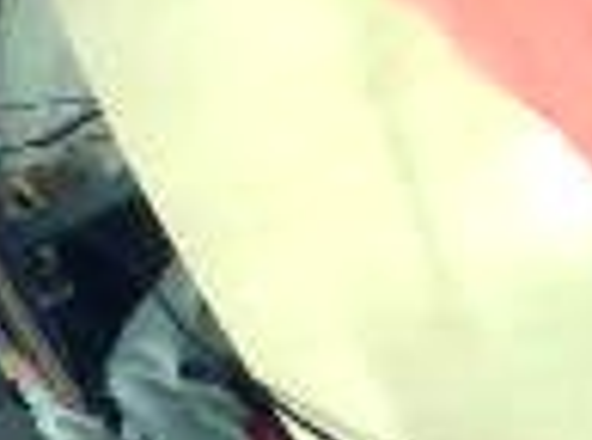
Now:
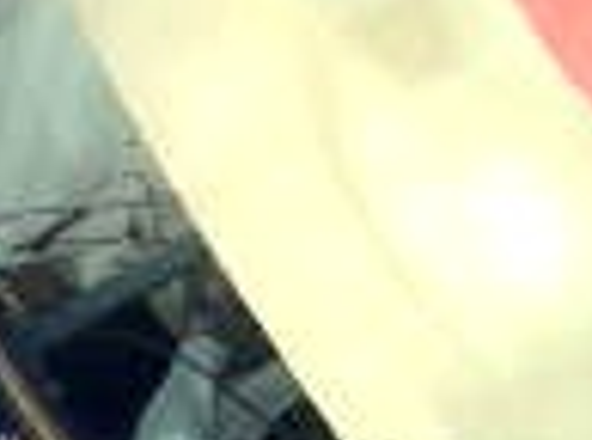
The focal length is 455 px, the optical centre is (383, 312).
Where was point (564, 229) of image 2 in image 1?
[473, 99]
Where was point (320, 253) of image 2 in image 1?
[196, 138]
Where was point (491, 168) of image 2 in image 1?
[367, 3]
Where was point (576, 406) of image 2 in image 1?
[494, 377]
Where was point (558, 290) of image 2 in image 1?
[466, 199]
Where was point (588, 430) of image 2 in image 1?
[511, 413]
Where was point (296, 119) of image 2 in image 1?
out of view
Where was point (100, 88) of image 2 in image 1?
out of view
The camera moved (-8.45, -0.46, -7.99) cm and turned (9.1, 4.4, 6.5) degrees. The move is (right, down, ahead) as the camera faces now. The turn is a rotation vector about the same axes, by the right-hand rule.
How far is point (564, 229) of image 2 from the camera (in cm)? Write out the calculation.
Same point in image 1: (473, 99)
Lens distortion: too large to triangulate
Depth ≈ 23.0 cm
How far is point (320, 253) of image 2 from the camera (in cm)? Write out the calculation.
Same point in image 1: (196, 138)
Lens distortion: too large to triangulate
Depth ≈ 31.2 cm
